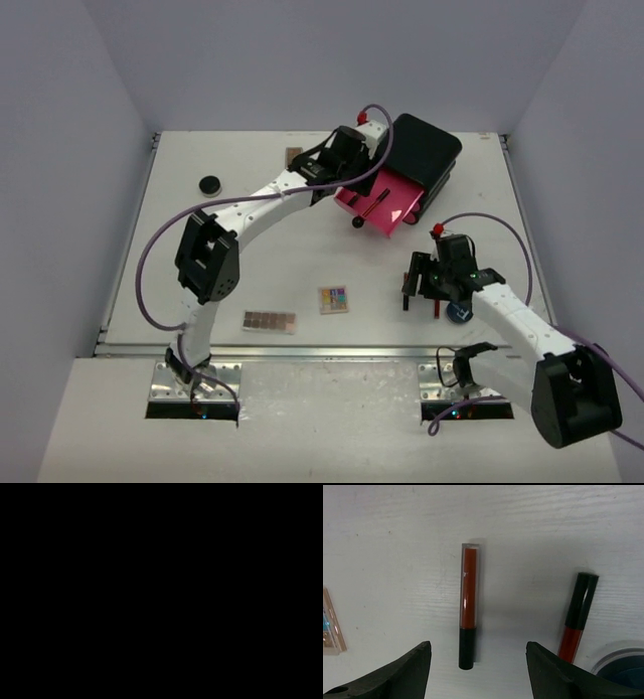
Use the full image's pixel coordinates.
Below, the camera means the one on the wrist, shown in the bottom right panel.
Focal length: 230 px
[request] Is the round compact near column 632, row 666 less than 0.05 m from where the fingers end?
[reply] No.
